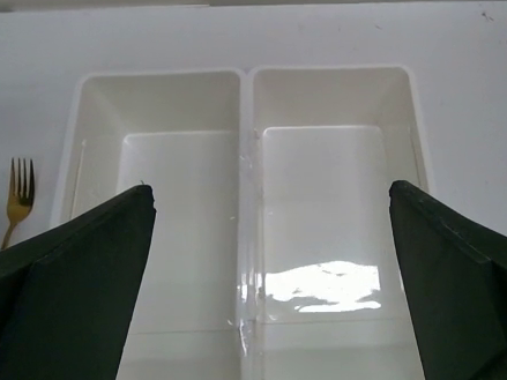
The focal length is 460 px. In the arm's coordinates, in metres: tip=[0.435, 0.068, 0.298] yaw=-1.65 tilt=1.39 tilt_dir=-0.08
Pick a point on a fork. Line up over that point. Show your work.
Fork: at (22, 187)
Going straight down, the gripper lands at: (278, 313)
Gap right in the picture: about -0.240 m
Gap up in the picture: about 0.110 m
Picture right, in the arm's axes = (cos(yaw), sin(yaw)) = (cos(-1.65), sin(-1.65)) = (-0.079, -0.997)
Picture up, in the arm's axes = (-sin(yaw), cos(yaw)) = (0.997, -0.079)
Move = gap right * picture right + gap up * picture up = -0.240 * (-0.079, -0.997) + 0.110 * (0.997, -0.079) = (0.129, 0.231) m
New position = tip + move = (0.435, 0.068) + (0.129, 0.231) = (0.564, 0.299) m
Distance to move = sqrt(0.129^2 + 0.231^2) = 0.265 m
Lined up to begin with (within 0.02 m)? 0.265 >= 0.02, so no
